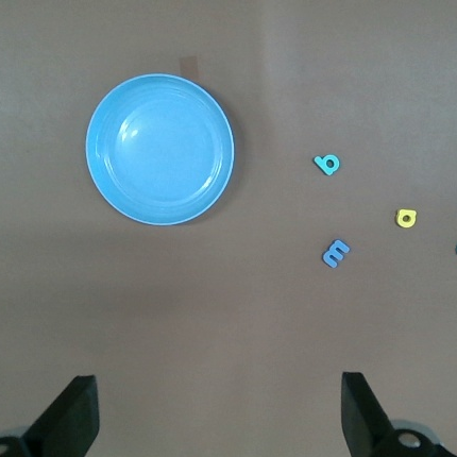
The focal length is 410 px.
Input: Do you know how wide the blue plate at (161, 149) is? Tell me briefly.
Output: Maybe 0.195 m.
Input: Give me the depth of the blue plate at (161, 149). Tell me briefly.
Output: It's 0.565 m away.
